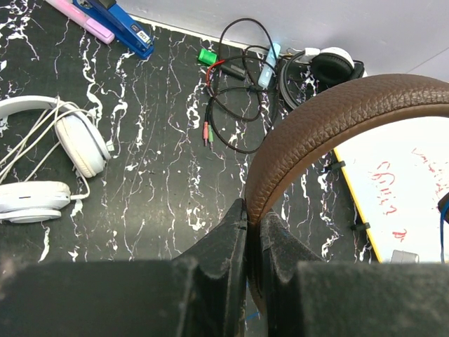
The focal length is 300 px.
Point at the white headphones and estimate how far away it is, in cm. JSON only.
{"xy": [29, 201], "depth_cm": 37.7}
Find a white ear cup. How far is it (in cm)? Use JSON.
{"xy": [76, 140], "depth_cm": 41.6}
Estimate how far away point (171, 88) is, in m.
0.57
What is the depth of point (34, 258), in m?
0.43
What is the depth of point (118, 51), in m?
0.54
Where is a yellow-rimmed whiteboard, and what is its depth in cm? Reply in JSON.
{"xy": [409, 159], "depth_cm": 64.0}
